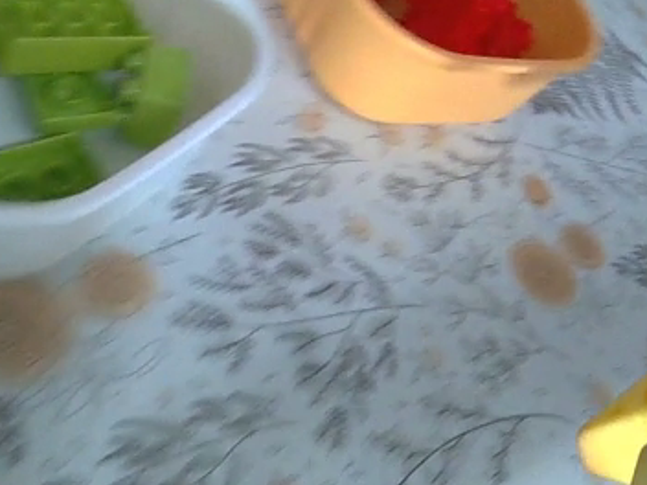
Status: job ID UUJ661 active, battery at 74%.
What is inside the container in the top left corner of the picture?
Green toy bricks
How far into the scene is the orange tub at (399, 87), counting from the camera? Tell me briefly.
The orange tub at (399, 87) sits 34.4 cm from the camera.
how far is the spot at pixel (247, 226) from the orange tub at (399, 87) in real life
Answer in a sentence.
The straight-line distance between the orange tub at (399, 87) and the spot at pixel (247, 226) is 10.3 cm.
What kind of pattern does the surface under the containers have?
It has grey leafy sprigs and tan round spots on a pale background.
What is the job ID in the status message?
UUJ661
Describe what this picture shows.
A white container of green toy bricks and an orange container with something red inside sit on a pale patterned surface, with a yellow object at the edge.
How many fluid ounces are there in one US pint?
There are 16 US fluid ounces in one US pint.
